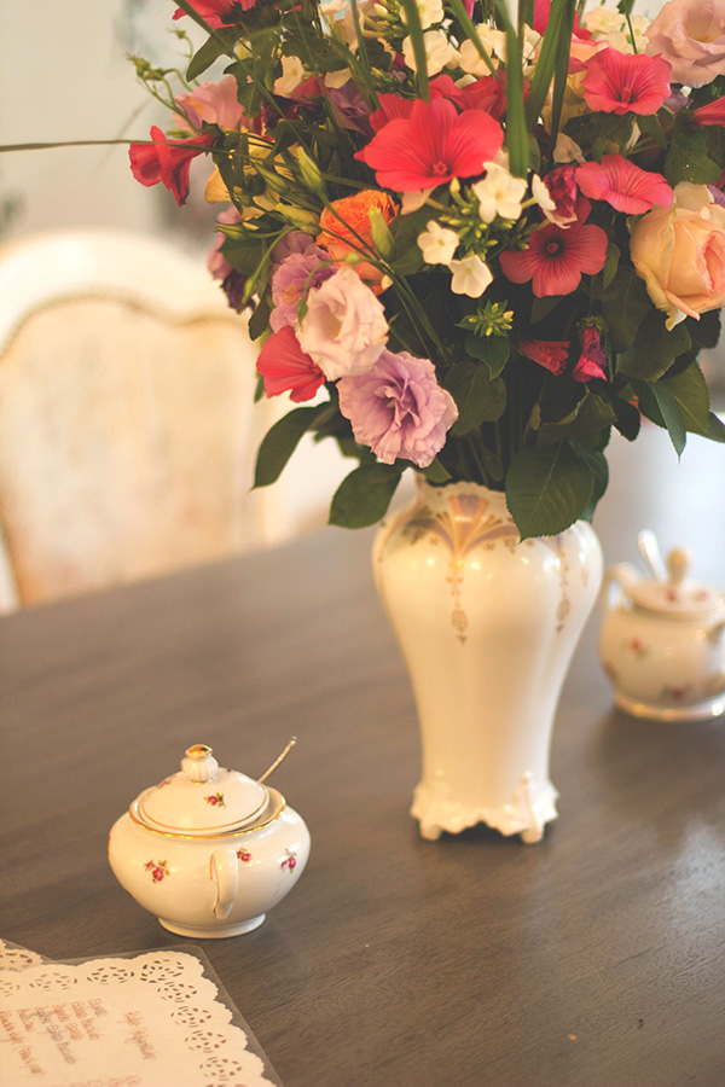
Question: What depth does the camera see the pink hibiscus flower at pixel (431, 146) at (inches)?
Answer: ~36.5in

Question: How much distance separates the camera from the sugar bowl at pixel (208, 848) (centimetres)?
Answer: ~100.9cm

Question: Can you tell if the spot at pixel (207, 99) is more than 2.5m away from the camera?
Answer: No

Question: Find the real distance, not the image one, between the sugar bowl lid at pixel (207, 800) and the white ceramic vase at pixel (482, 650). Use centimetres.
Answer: ~20.6cm

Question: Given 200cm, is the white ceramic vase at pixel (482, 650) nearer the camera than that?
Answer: Yes

